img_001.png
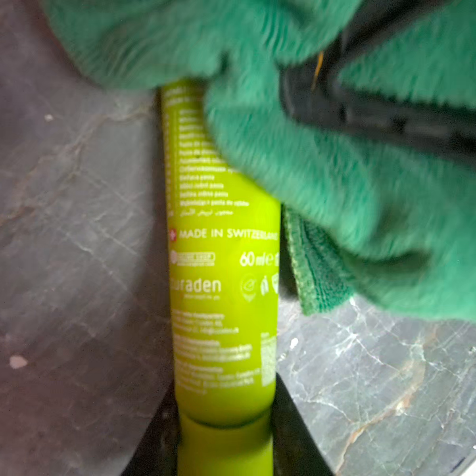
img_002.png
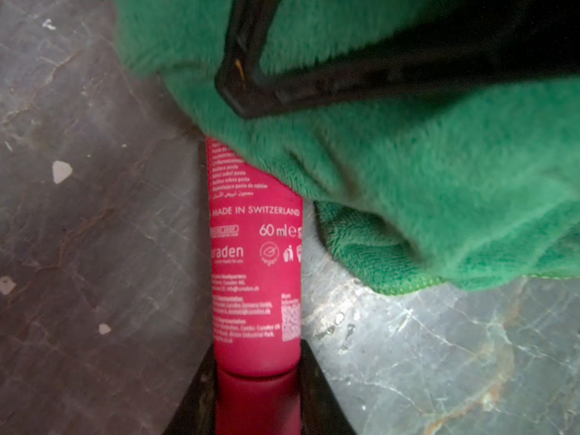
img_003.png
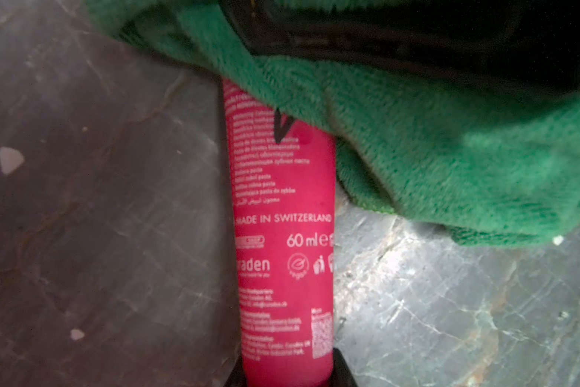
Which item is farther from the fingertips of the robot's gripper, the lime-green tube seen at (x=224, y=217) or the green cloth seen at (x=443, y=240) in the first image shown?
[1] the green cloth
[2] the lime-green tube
[1]
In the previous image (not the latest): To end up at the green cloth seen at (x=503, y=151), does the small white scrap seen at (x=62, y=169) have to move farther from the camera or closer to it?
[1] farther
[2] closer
[2]
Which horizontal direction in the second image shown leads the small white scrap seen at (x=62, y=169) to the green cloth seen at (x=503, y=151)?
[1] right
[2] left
[1]
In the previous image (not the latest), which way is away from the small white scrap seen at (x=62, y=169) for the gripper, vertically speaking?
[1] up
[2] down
[2]
